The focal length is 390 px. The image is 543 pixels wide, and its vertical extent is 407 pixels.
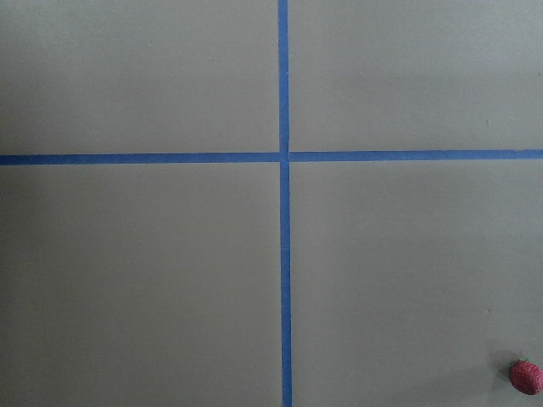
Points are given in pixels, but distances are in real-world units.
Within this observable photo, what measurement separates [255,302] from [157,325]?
0.102 m

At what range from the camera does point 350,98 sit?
39.7 centimetres

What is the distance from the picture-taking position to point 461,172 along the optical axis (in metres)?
0.398

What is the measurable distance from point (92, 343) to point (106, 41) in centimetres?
30.5

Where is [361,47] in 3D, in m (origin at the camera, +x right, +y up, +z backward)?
(0.089, 0.160, -0.396)

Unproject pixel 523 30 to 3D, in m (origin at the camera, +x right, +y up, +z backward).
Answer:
(0.254, 0.177, -0.395)

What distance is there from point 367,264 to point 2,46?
431mm

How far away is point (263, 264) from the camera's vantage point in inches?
15.73

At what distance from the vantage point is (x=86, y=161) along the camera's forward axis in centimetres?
39.6

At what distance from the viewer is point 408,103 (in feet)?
1.303

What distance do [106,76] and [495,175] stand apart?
0.404m

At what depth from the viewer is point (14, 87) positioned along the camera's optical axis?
0.396 meters

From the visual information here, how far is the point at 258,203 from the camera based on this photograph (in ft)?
1.308

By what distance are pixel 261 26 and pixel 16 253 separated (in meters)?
0.337

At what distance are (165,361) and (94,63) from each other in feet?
1.017

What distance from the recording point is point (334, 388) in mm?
402

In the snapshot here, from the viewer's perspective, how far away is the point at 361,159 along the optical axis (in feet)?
1.307

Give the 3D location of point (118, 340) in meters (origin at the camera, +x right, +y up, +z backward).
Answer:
(-0.156, -0.137, -0.400)
